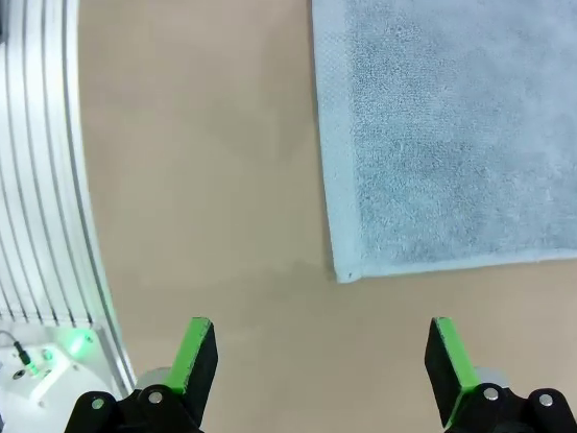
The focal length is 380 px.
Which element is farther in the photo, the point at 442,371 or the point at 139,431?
the point at 442,371

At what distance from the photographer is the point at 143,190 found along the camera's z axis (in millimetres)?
218

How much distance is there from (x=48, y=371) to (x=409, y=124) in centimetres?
48.2

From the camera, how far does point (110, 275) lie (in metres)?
0.236

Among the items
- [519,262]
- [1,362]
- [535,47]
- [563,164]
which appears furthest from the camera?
[1,362]

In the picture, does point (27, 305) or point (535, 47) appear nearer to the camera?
point (535, 47)

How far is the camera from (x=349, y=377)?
253mm

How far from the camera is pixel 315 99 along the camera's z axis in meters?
0.199

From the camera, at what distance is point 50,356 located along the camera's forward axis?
15.63 inches

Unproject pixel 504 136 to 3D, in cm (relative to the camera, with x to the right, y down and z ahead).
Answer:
(12.9, -5.0, 19.8)

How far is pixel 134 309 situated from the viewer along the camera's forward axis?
0.243m

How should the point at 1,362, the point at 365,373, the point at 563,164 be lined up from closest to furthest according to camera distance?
the point at 563,164 < the point at 365,373 < the point at 1,362

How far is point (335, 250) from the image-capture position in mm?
224

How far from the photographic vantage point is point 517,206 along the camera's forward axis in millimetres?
210

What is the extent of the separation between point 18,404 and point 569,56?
2.078ft

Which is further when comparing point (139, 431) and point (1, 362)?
point (1, 362)

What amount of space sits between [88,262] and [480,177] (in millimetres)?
398

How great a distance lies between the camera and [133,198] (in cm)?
22.0

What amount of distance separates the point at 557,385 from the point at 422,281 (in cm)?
19.7

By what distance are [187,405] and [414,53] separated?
198mm

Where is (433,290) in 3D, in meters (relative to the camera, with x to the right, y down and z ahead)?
(0.094, 0.048, 0.230)

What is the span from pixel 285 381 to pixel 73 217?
29.0 cm

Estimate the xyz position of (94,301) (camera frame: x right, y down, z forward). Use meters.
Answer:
(-0.235, 0.099, 0.405)
